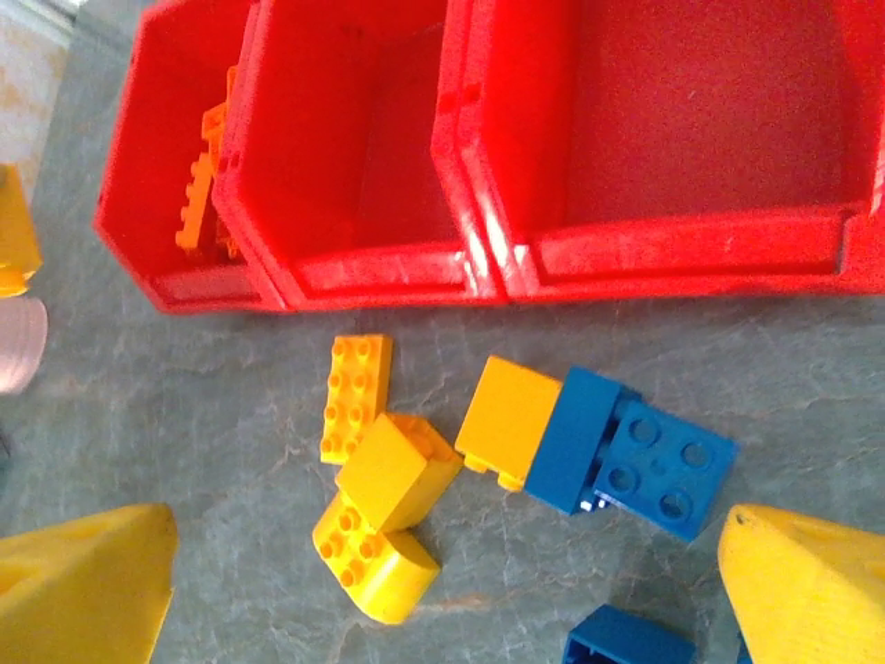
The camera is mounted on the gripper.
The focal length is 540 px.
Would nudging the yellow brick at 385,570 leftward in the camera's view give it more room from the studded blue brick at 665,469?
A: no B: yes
B: yes

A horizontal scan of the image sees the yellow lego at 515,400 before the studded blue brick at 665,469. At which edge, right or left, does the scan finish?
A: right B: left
A: right

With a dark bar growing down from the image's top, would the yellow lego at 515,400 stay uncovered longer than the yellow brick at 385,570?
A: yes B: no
B: no

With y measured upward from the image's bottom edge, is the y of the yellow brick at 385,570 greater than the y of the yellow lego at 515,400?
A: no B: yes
A: no

